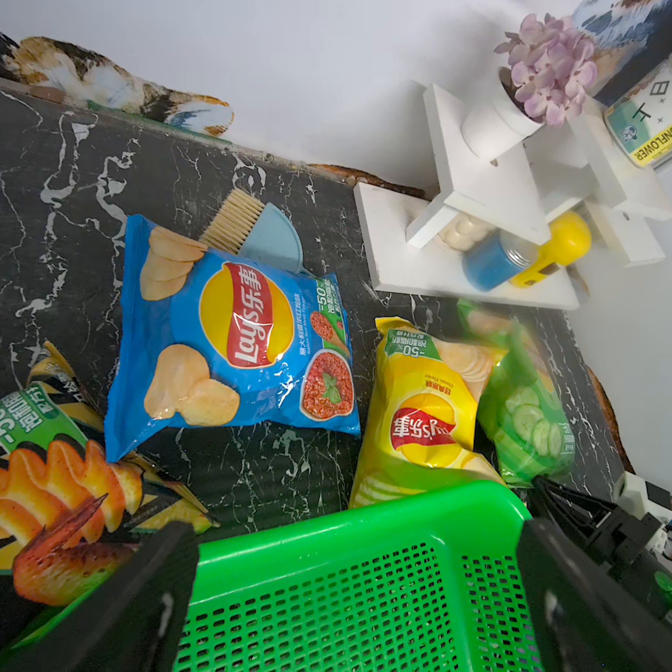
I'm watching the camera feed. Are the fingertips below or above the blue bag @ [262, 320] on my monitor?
Below
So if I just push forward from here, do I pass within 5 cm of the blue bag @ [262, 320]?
No
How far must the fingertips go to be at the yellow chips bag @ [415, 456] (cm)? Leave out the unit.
25.6
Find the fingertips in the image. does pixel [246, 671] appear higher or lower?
Lower
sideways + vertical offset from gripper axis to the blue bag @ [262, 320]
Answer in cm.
left: 7.7 and down: 4.0
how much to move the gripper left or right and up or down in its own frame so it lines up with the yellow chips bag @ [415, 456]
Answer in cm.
right: 4.9 and down: 16.2
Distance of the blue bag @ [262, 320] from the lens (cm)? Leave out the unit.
29.6
